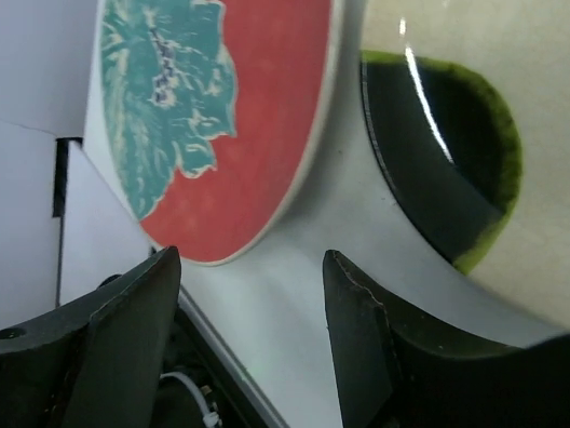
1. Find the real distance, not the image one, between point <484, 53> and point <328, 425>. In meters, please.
0.165 m or so.
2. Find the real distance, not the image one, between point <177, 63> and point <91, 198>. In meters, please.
0.216 m or so.
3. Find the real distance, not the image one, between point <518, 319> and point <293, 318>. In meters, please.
0.103 m or so.
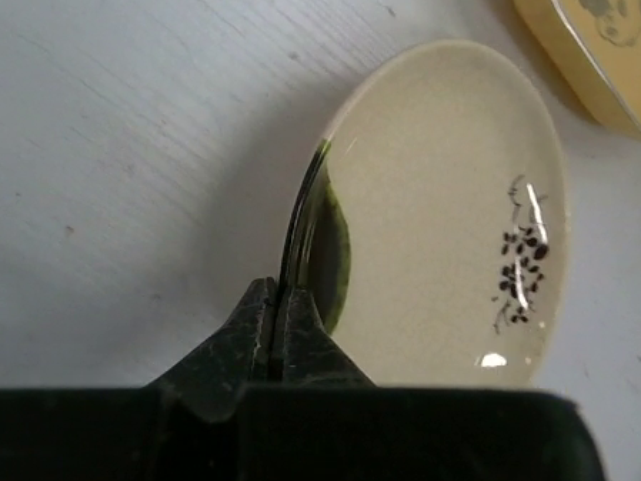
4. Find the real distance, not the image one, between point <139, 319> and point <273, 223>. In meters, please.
0.053 m or so.
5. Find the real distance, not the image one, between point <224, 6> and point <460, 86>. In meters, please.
0.086 m or so.
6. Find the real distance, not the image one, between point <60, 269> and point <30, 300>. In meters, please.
0.012 m or so.
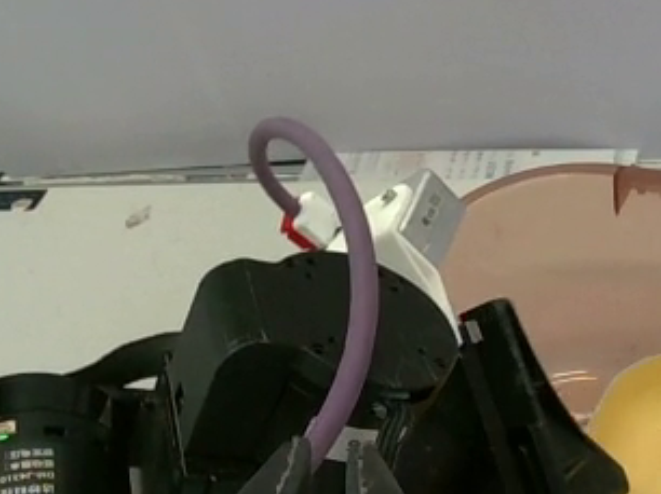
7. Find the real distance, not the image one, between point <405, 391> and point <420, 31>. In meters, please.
0.578 m or so.
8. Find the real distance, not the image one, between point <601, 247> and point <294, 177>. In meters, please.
0.420 m or so.
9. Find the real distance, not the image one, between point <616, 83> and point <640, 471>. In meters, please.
0.385 m or so.
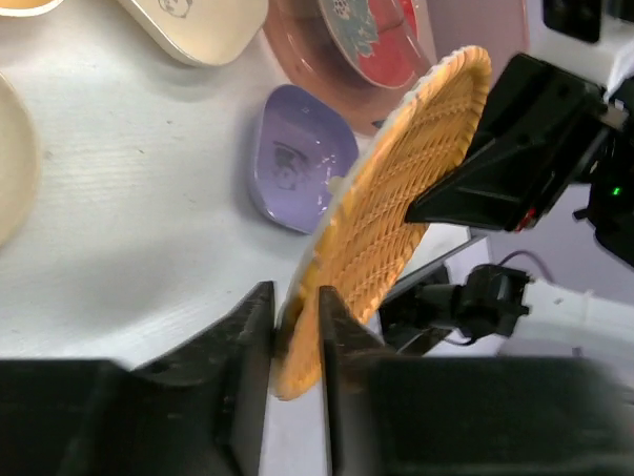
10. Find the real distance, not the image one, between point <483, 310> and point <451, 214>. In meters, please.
0.290 m or so.
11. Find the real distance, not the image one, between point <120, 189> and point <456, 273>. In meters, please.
0.561 m or so.
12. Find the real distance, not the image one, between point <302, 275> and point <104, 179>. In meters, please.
0.231 m or so.
